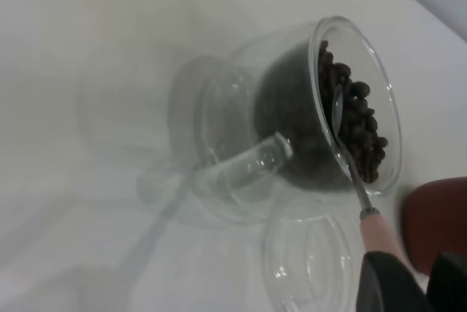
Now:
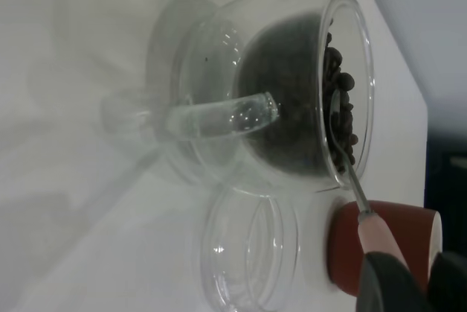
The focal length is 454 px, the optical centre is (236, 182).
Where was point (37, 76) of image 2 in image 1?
[78, 178]
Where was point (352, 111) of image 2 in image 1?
[373, 115]
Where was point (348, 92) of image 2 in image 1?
[366, 98]
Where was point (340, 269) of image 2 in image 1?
[419, 261]
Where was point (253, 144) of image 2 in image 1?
[283, 177]
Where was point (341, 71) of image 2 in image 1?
[353, 81]
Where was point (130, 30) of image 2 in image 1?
[147, 109]
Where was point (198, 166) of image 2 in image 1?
[241, 206]
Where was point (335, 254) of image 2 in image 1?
[409, 248]
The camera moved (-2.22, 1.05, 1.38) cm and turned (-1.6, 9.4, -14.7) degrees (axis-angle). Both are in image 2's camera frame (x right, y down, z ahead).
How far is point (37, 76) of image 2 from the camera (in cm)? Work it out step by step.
Match in image 1: (78, 178)
Lens distortion: small
Corrected for the turn = (78, 178) rotated by (1.6, -9.4, 14.7) degrees = (-2, 112)
Parallax in x = -2 - 37 = -39 px
Pixels from centre = -2 - 236 = -238 px
Depth = (focal length * move right - pixels from centre * move ahead) / parallax = (454 * (-2.22) - (-238) * 1.38) / (-39) = (-1007.88 - (-328.44)) / (-39) = -679.44 / (-39) = 17.4 cm
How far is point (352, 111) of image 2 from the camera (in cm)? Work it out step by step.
Match in image 1: (373, 115)
Lens distortion: small
Corrected for the turn = (373, 115) rotated by (1.6, -9.4, 14.7) degrees = (309, 131)
Parallax in x = 309 - 352 = -43 px
Pixels from centre = 309 - 236 = 73 px
Depth = (focal length * move right - pixels from centre * move ahead) / parallax = (454 * (-2.22) - 73 * 1.38) / (-43) = (-1007.88 - 100.74) / (-43) = -1108.62 / (-43) = 25.8 cm
